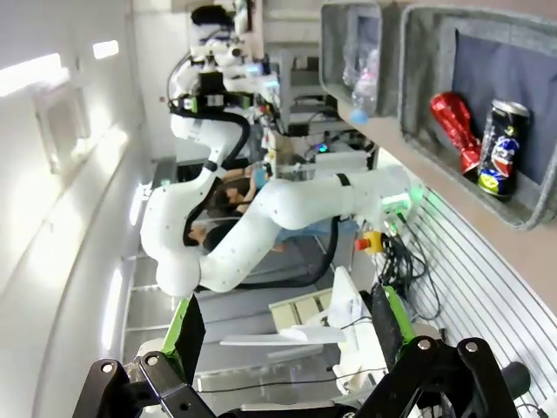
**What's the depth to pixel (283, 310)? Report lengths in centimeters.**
318.0 cm

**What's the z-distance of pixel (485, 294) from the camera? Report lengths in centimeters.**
56.2 cm

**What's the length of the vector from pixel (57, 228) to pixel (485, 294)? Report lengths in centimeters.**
275.1 cm

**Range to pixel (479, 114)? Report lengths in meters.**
0.369 m

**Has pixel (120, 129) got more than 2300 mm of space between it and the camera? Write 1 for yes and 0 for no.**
1

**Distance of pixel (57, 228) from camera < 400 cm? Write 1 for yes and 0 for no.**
1

